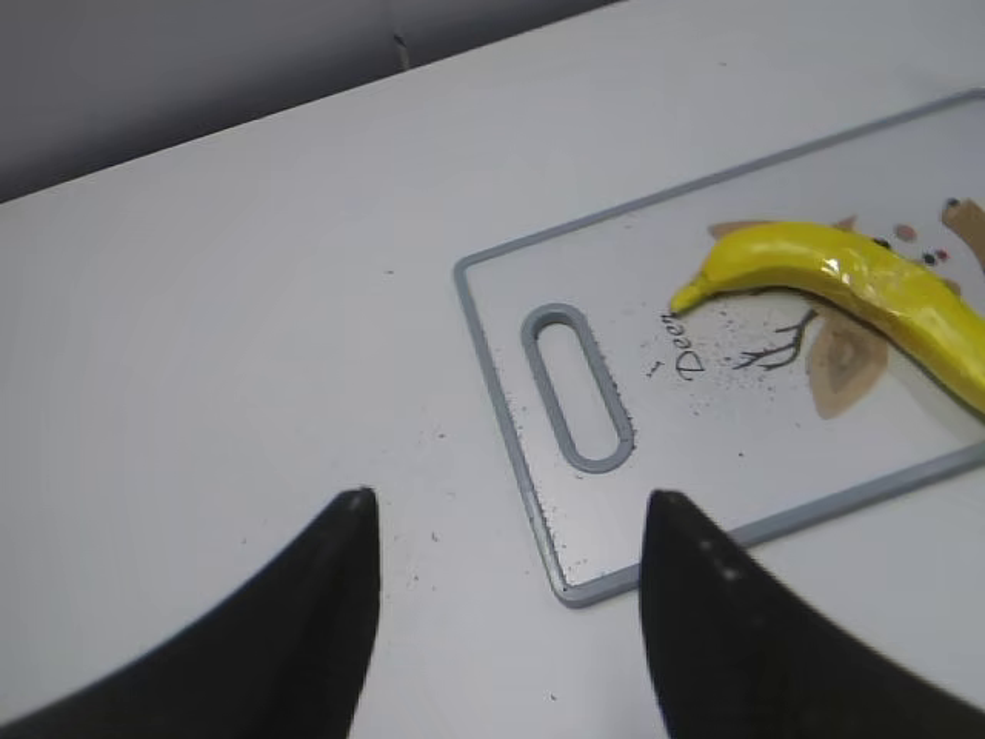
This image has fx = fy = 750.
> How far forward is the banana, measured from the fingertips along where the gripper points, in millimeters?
293 millimetres
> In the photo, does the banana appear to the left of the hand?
Nope
